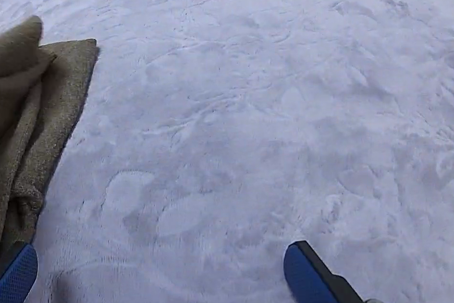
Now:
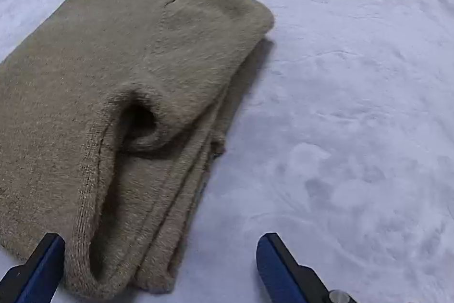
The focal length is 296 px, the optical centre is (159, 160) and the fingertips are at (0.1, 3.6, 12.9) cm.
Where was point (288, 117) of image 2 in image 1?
[107, 147]
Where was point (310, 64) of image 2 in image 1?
[138, 77]
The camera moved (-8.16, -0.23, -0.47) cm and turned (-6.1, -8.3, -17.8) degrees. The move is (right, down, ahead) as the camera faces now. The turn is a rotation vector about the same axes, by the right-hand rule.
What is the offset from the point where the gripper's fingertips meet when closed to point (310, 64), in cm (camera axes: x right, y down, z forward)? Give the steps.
In image 1: (138, 77)
Lens distortion: too large to triangulate
Depth ≈ 19.9 cm
Right of the camera ≈ 11.7 cm
Down from the camera ≈ -7.4 cm
Offset = (right, down, depth) - fingertips = (11.7, -7.4, 19.9) - (0.1, 3.6, 12.9) = (11.6, -11.0, 7.0) cm
Between the fingers? no
